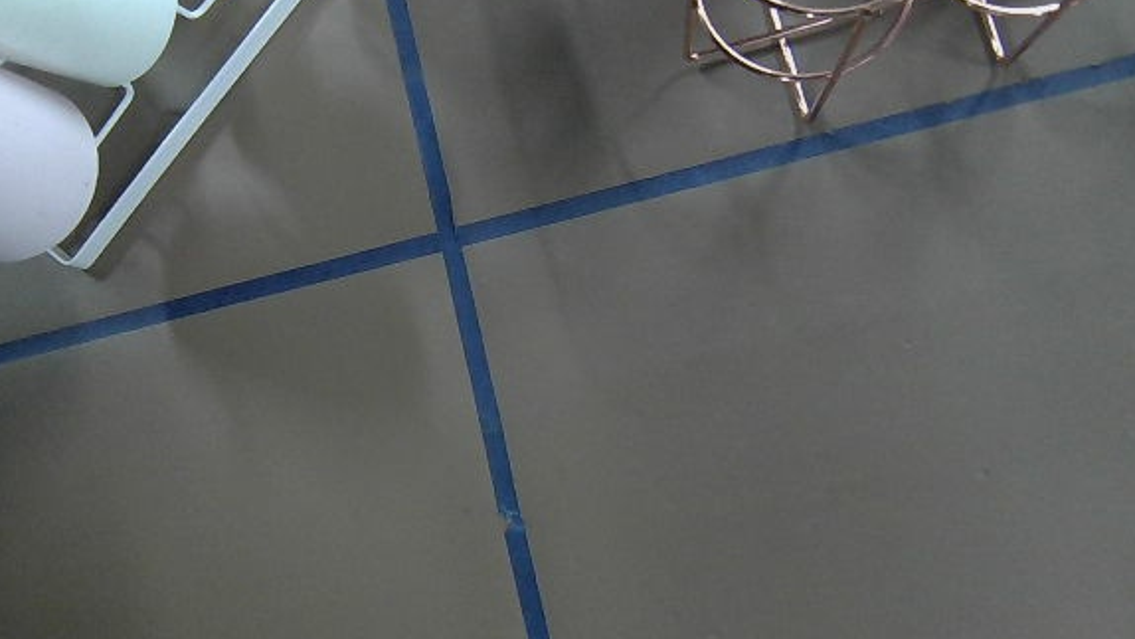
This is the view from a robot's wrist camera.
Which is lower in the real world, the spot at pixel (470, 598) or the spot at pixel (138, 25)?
spot at pixel (470, 598)

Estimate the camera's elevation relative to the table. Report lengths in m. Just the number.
0.423

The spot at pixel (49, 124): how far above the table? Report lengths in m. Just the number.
0.108

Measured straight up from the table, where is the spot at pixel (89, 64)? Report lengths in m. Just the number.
0.104

